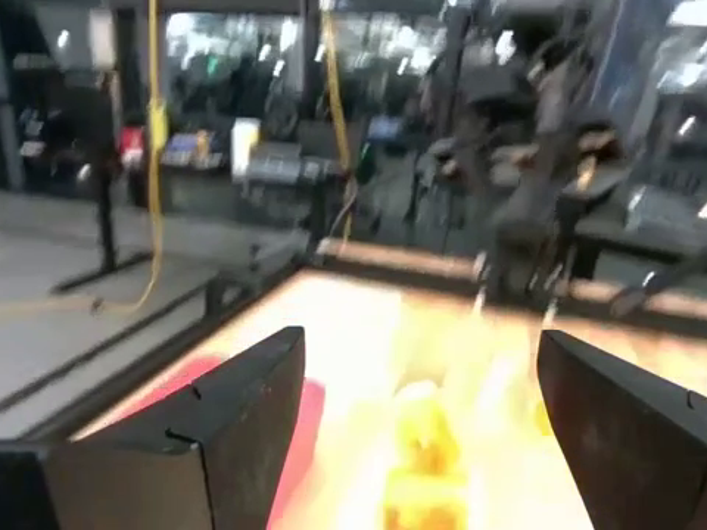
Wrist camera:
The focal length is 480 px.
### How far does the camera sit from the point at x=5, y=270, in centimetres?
Looks like 338.8 centimetres.

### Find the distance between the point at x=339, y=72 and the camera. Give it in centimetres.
The depth is 324.2 centimetres.

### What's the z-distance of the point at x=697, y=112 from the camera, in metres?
It's roughly 2.661 metres from the lens.

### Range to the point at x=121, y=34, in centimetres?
It's 334.0 centimetres away.

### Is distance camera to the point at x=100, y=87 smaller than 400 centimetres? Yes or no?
yes

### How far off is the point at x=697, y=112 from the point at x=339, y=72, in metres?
It's about 2.218 metres.

